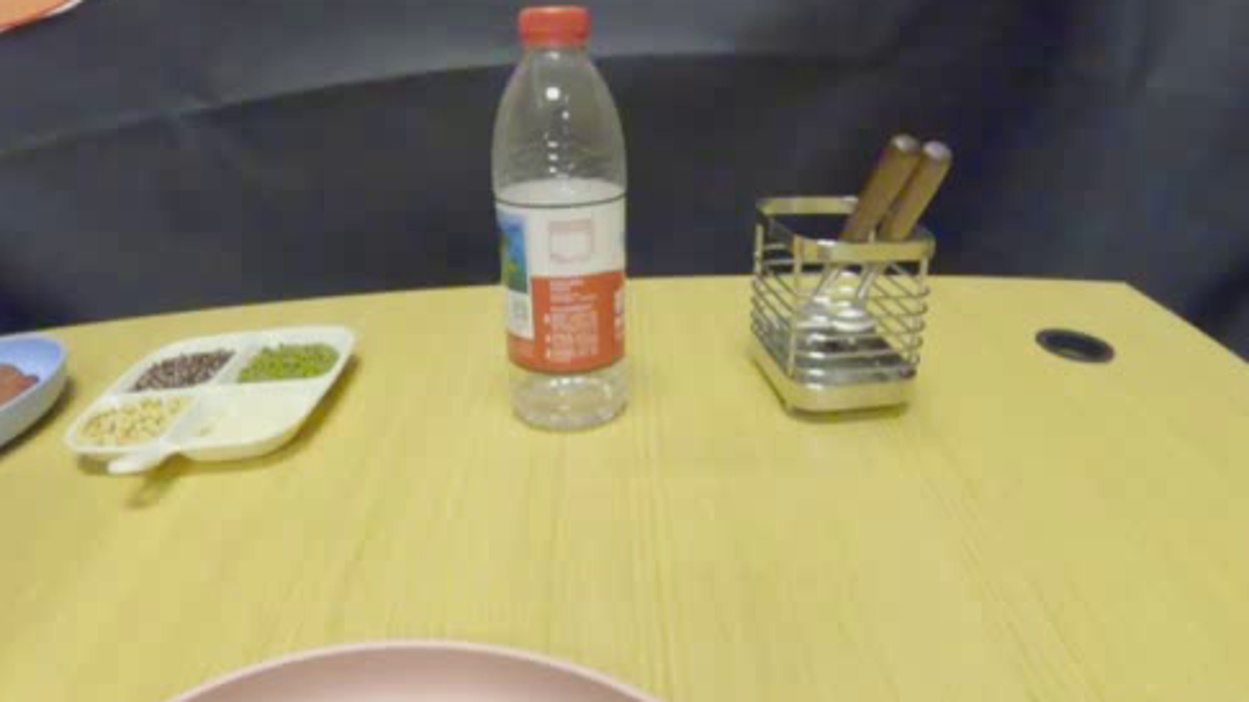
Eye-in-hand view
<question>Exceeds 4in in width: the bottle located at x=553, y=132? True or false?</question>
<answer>false</answer>
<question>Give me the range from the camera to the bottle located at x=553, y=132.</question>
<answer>34.4cm</answer>
